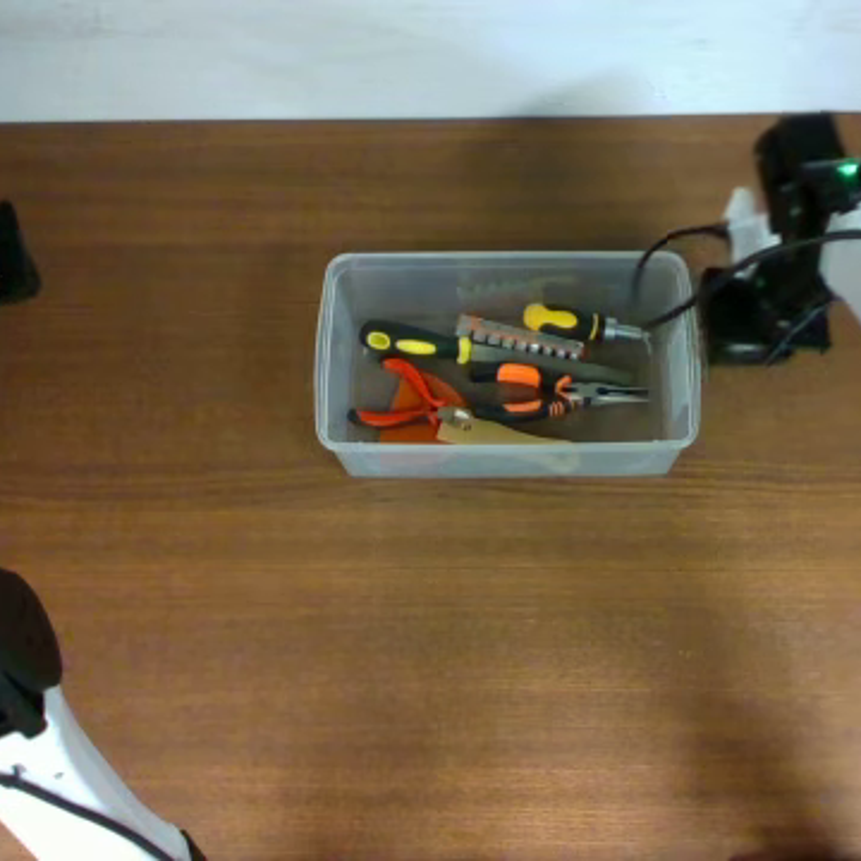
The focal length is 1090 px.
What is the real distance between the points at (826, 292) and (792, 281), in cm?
2.5
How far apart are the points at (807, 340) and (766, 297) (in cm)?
6.9
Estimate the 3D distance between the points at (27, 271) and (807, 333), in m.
0.565
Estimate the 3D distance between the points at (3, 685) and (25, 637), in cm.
2.4
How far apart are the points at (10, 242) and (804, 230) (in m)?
0.511
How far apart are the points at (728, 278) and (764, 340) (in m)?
0.057
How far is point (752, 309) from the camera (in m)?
0.829
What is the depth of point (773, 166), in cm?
79.2
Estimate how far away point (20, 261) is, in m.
0.702
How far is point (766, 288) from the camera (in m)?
0.806
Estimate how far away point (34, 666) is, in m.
0.517
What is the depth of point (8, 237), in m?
0.703
